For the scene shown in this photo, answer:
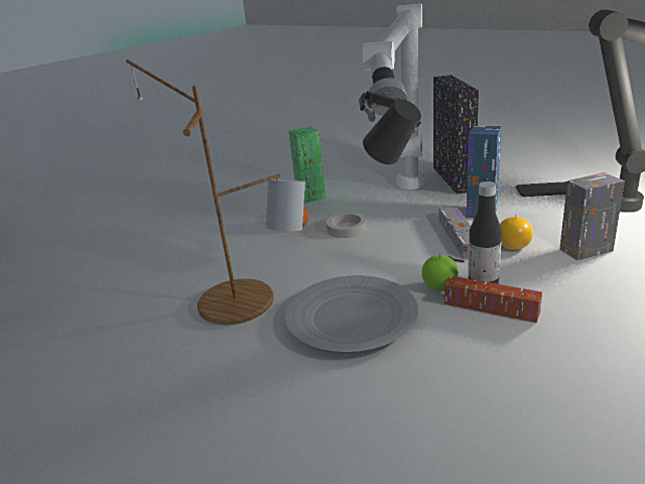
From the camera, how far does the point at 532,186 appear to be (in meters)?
1.573

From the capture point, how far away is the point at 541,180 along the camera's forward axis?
1619 millimetres

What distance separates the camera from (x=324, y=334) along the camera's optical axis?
1.062 meters

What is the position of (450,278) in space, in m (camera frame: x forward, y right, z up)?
(1.115, 0.252, -0.072)

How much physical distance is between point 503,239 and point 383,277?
0.932 ft

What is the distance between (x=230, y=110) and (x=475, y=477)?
227.3 cm

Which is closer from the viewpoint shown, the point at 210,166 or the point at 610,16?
the point at 210,166

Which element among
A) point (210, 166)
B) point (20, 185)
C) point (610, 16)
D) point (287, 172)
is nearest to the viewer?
point (210, 166)

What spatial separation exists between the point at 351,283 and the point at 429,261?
0.560 feet

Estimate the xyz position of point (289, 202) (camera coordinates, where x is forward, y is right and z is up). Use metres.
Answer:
(1.150, -0.066, 0.081)

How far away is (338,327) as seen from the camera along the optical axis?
1079mm

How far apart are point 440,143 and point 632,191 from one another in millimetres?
524

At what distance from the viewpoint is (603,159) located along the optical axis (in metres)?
1.719

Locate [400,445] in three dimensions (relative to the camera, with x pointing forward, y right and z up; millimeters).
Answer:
(818, 113, -292)

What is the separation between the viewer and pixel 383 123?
114.2cm

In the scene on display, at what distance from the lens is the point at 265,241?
56.68 inches

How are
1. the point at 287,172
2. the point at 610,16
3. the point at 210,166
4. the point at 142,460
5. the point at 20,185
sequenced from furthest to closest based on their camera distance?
the point at 20,185
the point at 287,172
the point at 610,16
the point at 210,166
the point at 142,460

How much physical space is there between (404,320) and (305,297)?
21.4 cm

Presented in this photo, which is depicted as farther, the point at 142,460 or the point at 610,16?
the point at 610,16

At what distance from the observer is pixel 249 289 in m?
1.211

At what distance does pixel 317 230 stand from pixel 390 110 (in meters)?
0.438

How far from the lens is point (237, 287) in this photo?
1223 mm
